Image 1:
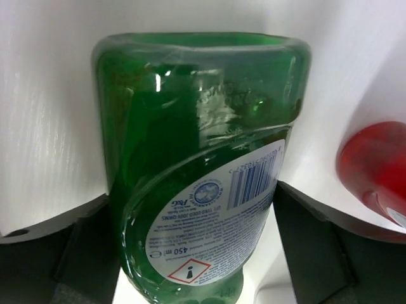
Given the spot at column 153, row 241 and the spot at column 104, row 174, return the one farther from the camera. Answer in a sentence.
The spot at column 104, row 174 is further away.
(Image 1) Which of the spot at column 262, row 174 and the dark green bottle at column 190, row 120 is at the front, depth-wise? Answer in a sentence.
Pretty sure it's the dark green bottle at column 190, row 120.
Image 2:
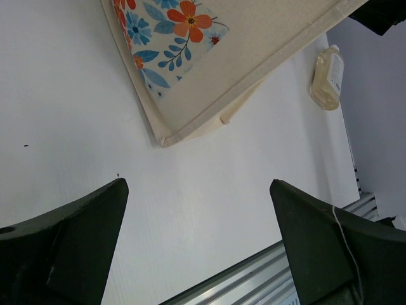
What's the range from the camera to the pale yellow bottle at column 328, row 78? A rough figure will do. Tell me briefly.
60 cm, roughly.
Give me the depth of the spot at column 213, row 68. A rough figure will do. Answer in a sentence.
The camera is 25 cm from the spot at column 213, row 68.
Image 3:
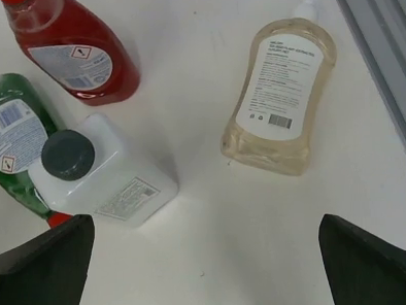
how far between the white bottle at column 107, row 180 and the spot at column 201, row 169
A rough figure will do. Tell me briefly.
Straight line: 15 cm.
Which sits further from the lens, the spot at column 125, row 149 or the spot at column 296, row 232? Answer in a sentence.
It's the spot at column 296, row 232.
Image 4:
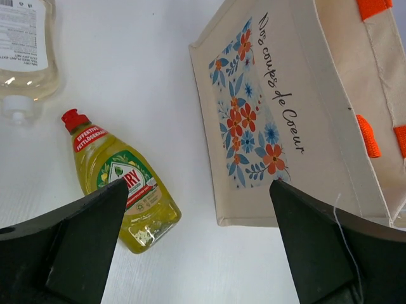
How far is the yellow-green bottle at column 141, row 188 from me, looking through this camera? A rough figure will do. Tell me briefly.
About 32 cm.
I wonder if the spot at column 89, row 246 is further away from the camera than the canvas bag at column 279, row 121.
no
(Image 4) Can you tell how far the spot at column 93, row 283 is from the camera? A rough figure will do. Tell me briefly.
Depth: 10 cm.
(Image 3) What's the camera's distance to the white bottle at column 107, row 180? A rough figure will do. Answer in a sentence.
Its depth is about 31 cm.
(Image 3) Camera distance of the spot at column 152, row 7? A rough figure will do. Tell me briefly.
Close to 52 cm.
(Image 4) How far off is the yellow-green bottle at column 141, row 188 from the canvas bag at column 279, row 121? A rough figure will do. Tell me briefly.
About 19 cm.
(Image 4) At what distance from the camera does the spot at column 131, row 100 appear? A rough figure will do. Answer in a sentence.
It's 40 cm away.
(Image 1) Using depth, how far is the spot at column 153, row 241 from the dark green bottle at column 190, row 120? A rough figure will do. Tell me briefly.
Estimated: 5 cm.
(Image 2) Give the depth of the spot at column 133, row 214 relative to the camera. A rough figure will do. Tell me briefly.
About 31 cm.
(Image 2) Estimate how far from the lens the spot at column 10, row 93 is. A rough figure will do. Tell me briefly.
Approximately 25 cm.
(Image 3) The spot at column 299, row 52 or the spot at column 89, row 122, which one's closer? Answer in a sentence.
The spot at column 89, row 122 is nearer the lens.
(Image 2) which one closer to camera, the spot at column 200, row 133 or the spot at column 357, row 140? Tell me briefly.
Going with the spot at column 200, row 133.
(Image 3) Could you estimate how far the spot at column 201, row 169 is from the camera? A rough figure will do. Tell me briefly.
45 cm.
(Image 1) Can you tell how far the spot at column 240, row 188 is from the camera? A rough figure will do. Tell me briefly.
10 cm from the camera.
